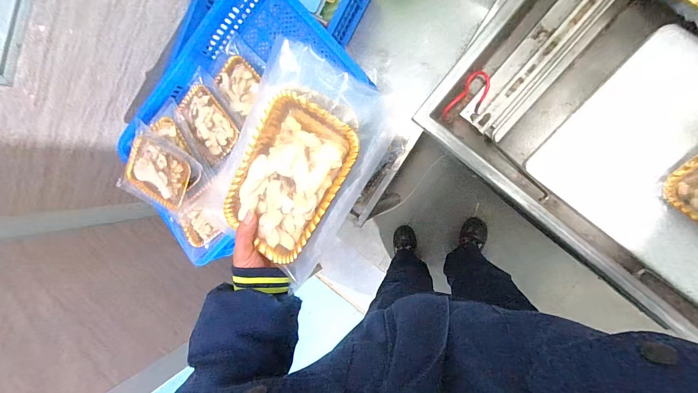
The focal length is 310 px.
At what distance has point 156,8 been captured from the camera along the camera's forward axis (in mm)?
773

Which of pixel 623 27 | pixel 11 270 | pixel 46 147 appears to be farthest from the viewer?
pixel 46 147

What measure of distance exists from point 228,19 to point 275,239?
0.612 metres

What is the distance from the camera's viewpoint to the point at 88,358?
0.665 meters

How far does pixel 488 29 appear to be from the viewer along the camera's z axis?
0.393 metres

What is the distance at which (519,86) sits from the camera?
399 millimetres

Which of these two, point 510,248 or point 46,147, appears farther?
point 510,248

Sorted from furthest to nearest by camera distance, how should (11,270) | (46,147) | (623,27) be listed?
(46,147) > (11,270) > (623,27)

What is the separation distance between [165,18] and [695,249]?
3.654ft

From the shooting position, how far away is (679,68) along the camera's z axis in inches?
14.43

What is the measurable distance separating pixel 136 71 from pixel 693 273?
115.7cm

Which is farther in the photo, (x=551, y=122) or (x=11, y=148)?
(x=11, y=148)

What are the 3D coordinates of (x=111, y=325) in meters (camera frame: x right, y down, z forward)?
(-0.555, 0.301, 0.732)

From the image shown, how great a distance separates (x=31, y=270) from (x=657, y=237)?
46.09 inches

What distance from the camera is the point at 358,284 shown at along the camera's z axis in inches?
54.64

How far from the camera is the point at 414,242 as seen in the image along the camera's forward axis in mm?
1279

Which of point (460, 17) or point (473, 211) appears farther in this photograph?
point (473, 211)

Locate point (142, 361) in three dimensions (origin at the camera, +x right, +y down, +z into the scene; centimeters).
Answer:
(-48.8, 38.8, 73.9)

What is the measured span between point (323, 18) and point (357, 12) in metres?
0.087

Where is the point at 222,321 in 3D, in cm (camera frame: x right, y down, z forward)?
(-14.3, 14.1, 35.4)

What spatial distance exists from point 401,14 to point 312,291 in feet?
3.754

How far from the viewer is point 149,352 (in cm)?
76.0

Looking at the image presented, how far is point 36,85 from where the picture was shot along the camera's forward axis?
2.232 ft
